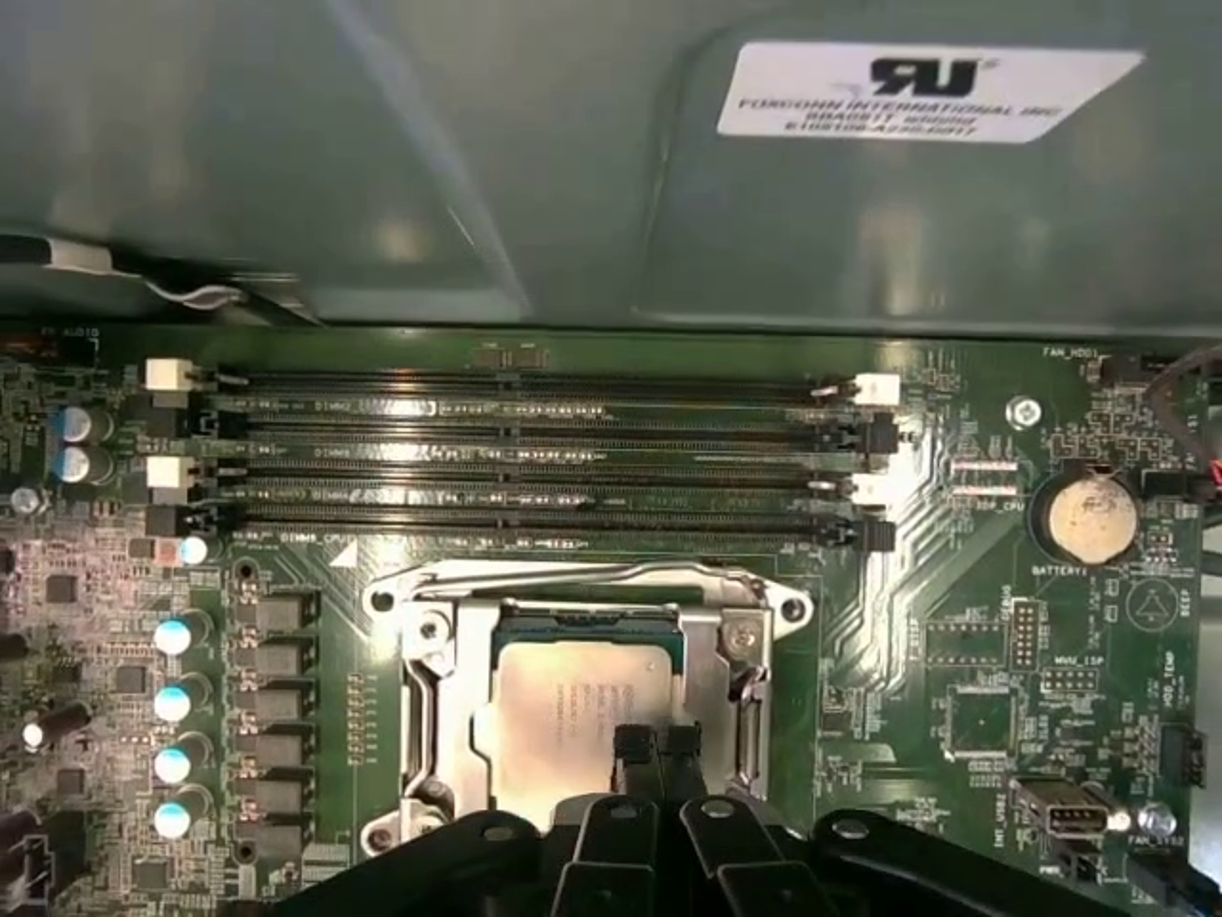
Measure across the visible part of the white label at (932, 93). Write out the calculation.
Real span ≈ 3.0 cm
Endpoints: (731, 88), (1090, 97)
Apparent span = √((1090 - 731)² + (97 - 88)²) = 359 px
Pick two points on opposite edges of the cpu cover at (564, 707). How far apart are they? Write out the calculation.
Real span ≈ 8.3 cm
Endpoints: (403, 707), (772, 707)
Apparent span = 772 - 403 = 369 px
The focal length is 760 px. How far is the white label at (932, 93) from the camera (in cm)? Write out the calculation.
Distance = focal length · real span / apparent span = 760 · 3.0 / 359 = 6.4 cm
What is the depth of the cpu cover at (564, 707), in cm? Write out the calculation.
Distance = focal length · real span / apparent span = 760 · 8.3 / 369 = 17.1 cm
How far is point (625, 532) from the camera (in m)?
0.172
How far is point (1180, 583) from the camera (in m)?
0.175
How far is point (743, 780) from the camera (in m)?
0.169
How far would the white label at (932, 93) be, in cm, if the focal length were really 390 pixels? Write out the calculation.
Distance = focal length · real span / apparent span = 390 · 3.0 / 359 = 3.3 cm
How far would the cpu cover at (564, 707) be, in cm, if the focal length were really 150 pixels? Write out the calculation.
Distance = focal length · real span / apparent span = 150 · 8.3 / 369 = 3.4 cm
